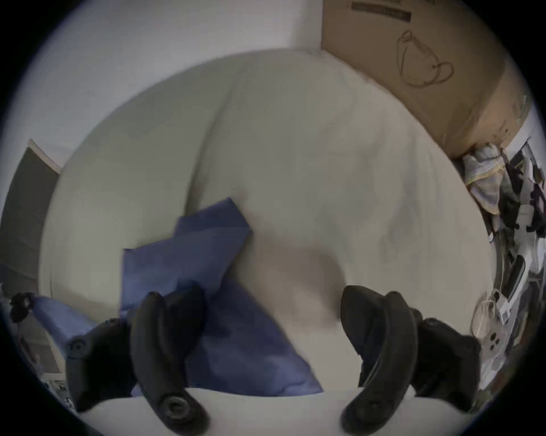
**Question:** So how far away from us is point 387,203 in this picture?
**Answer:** I'd say 0.120m.

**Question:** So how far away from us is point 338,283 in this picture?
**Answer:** I'd say 0.100m.

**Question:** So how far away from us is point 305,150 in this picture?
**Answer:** I'd say 0.143m.

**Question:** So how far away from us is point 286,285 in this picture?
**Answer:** I'd say 0.101m.

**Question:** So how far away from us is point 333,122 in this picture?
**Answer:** I'd say 0.160m.

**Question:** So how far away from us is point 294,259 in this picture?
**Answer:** I'd say 0.107m.

